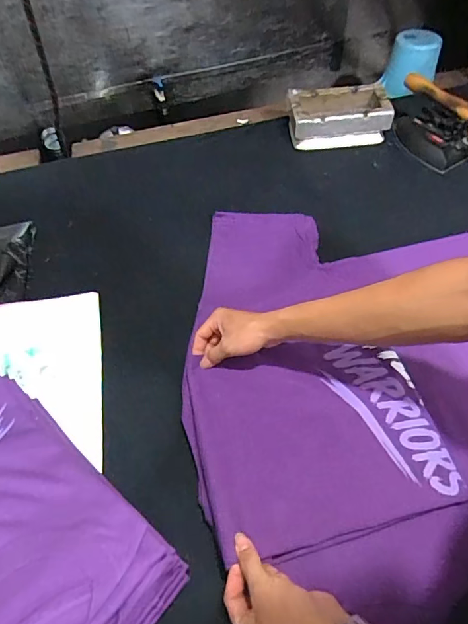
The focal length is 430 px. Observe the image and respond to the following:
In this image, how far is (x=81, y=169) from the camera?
0.97m

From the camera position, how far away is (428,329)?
46.2 centimetres

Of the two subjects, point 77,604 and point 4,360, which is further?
point 4,360

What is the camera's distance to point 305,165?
984 millimetres

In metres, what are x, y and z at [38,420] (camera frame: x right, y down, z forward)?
(-0.241, 0.133, 0.534)

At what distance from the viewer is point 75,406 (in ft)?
2.12

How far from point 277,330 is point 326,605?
30.3cm

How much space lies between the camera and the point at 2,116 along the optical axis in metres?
1.24

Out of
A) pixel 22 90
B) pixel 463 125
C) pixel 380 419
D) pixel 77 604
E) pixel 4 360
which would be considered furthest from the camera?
pixel 22 90

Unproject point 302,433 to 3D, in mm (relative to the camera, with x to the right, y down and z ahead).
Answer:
(94, 166, 594)

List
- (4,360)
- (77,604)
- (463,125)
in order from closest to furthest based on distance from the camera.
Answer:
(77,604), (4,360), (463,125)

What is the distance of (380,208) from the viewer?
3.180 ft

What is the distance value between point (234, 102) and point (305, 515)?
1309 mm

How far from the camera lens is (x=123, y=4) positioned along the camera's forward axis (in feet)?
3.67

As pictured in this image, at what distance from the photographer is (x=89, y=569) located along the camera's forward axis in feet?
1.32

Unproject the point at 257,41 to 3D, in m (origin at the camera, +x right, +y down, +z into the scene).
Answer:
(0.071, -0.812, 1.303)

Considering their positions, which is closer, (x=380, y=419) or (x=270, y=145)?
(x=380, y=419)

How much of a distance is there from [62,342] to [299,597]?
1.636 ft

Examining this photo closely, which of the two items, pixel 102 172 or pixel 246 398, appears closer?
pixel 246 398

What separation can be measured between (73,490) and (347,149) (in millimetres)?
890

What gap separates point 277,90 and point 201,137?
560 mm

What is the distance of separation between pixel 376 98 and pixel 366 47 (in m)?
0.62

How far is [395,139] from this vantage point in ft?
3.15
